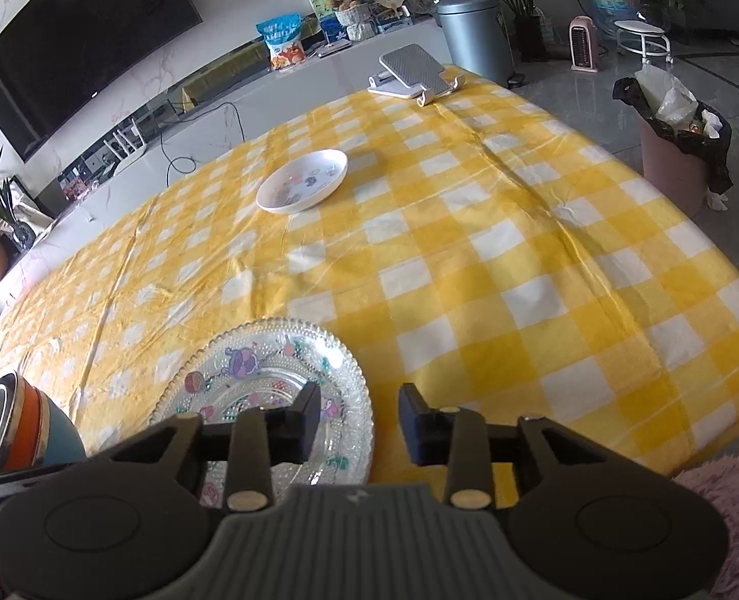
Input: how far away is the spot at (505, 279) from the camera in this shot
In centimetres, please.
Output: 20.5 centimetres.
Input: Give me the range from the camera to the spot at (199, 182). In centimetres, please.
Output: 48.6 centimetres.
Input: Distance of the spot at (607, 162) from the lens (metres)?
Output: 0.240 metres.
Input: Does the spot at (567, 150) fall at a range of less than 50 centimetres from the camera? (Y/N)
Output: Y.
